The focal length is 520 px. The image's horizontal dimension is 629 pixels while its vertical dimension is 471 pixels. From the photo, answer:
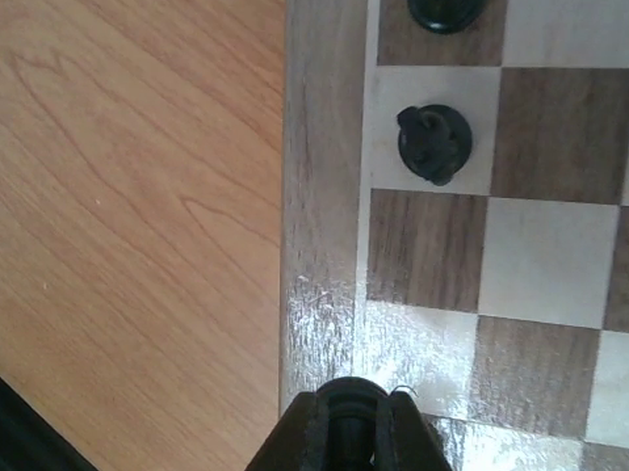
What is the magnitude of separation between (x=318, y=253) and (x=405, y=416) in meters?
0.07

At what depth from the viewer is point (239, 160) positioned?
17.1cm

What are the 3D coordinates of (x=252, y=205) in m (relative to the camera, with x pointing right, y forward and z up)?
(-0.020, 0.172, 0.010)

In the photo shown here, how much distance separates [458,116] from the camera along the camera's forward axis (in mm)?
120

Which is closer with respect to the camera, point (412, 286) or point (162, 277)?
point (412, 286)

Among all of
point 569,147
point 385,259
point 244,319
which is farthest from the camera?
point 244,319

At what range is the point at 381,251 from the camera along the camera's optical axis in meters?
0.14

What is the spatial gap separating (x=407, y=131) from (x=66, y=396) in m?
0.19

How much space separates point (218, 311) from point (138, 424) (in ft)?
0.21

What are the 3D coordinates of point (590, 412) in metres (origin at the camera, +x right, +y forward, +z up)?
(0.070, 0.124, -0.045)

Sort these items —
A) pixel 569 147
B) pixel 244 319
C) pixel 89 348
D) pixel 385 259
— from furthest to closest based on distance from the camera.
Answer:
pixel 89 348 → pixel 244 319 → pixel 385 259 → pixel 569 147

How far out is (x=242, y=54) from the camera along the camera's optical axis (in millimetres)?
164

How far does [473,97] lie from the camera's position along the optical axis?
12.0cm

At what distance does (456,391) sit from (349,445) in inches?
2.30

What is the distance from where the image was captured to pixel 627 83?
0.11 metres

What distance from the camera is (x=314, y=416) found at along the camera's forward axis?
0.08 m

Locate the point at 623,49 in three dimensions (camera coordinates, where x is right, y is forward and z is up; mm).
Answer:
(68, 108, 41)

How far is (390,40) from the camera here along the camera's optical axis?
0.409 feet

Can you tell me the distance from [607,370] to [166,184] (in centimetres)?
14.7

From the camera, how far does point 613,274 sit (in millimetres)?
117

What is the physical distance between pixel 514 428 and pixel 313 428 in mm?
83

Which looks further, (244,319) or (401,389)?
(244,319)

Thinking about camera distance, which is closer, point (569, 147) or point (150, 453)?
point (569, 147)
